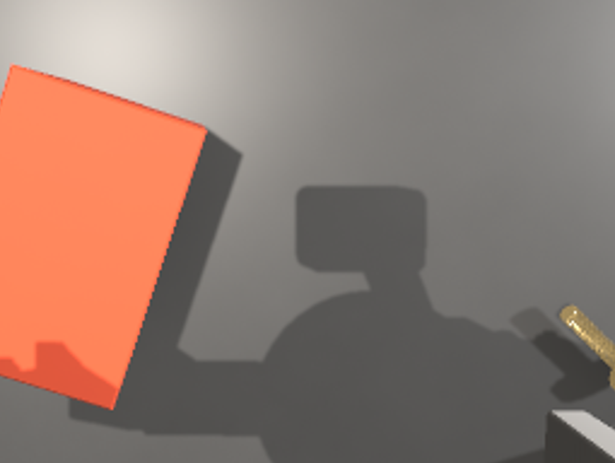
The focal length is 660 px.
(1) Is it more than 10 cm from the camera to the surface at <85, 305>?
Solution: yep
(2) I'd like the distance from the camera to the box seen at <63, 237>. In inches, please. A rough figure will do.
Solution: 7 in
